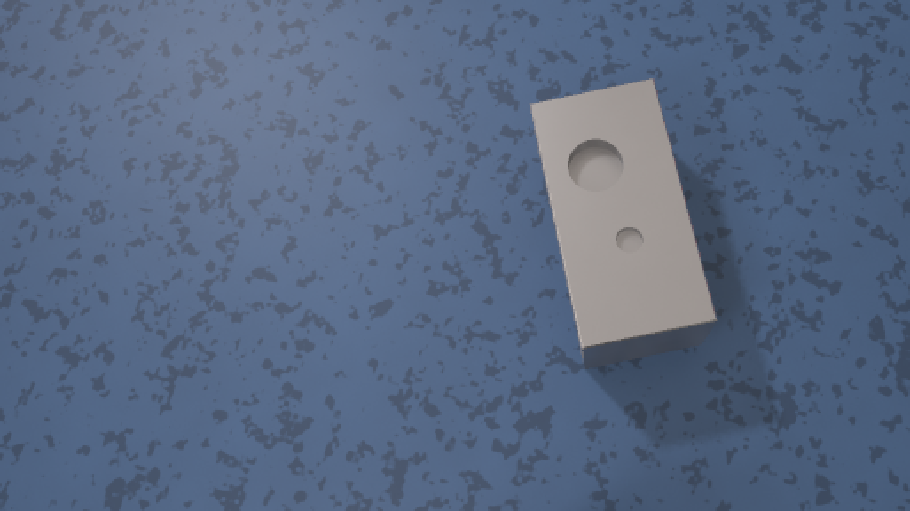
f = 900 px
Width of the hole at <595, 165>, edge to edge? 0.8 inches
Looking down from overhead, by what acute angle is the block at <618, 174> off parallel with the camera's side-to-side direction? 80°
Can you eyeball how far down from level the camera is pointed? 73°
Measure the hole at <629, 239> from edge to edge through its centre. 0.4 inches
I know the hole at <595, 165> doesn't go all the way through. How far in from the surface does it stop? 0.3 inches
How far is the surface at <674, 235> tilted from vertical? 90°
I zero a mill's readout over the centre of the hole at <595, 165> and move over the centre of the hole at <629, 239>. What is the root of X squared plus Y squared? 1.2 inches
